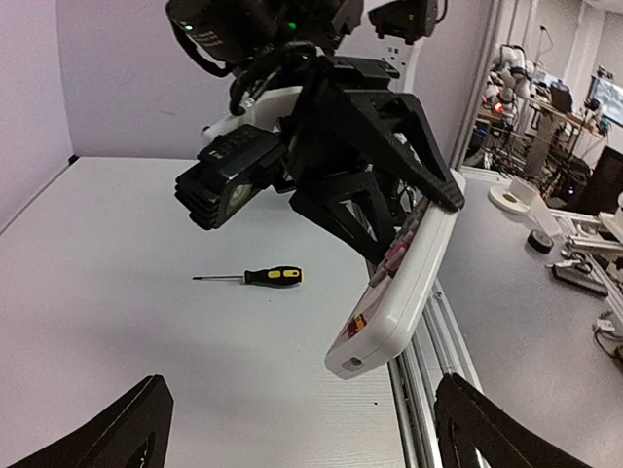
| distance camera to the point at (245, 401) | 12.8 in |
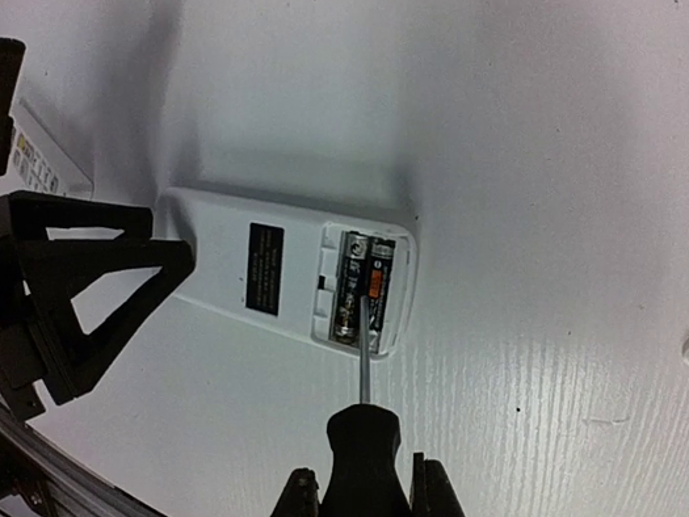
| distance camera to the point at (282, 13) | 7.4 in |
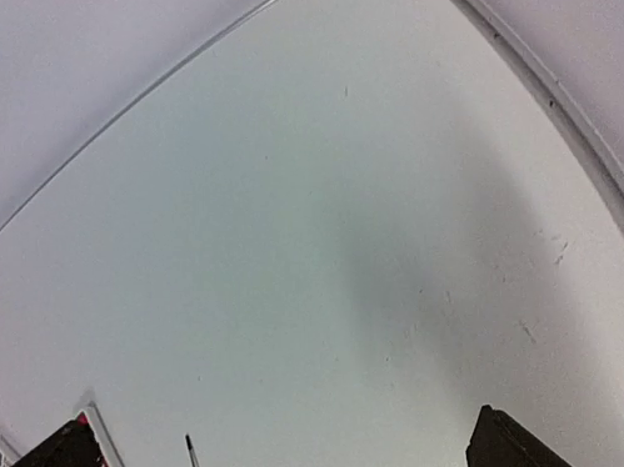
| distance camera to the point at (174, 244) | 17.0 in |
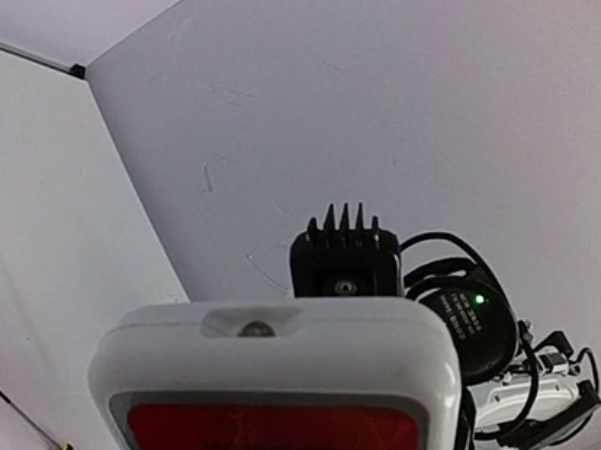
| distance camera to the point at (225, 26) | 31.0 in |
